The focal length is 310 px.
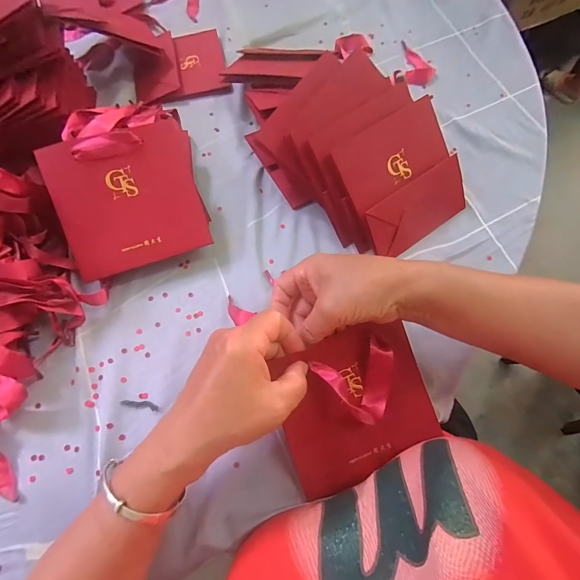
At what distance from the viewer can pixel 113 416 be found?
29.2cm

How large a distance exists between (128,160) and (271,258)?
18.1 cm

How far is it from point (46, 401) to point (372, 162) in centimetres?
41.3

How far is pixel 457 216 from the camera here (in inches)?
15.00

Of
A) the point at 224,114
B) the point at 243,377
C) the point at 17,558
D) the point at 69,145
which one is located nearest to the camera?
the point at 243,377

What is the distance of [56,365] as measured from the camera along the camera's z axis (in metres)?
0.317

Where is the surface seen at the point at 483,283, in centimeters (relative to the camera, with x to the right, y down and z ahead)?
(14.3, -0.5, 22.7)

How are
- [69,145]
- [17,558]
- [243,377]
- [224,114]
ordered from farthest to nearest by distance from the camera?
[224,114] > [69,145] > [17,558] > [243,377]

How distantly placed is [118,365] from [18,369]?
0.081m

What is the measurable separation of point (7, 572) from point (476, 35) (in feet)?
2.977

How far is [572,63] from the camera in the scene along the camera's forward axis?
178.5 centimetres

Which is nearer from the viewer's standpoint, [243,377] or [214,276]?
[243,377]

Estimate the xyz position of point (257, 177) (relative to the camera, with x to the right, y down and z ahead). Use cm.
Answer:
(-4.2, -14.6, 39.8)

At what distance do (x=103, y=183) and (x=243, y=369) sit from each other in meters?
0.259

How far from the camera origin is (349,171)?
0.321 metres

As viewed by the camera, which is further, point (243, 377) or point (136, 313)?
point (136, 313)

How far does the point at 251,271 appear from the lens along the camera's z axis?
0.349 meters

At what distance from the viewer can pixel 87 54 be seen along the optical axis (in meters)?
0.499

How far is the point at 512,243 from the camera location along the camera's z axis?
0.370 metres

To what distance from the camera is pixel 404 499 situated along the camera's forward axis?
0.221m

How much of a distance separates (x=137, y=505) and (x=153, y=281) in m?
0.223

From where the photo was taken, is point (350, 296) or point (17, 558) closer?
point (350, 296)

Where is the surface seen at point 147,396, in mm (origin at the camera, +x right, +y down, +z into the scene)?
(-141, 105, 303)
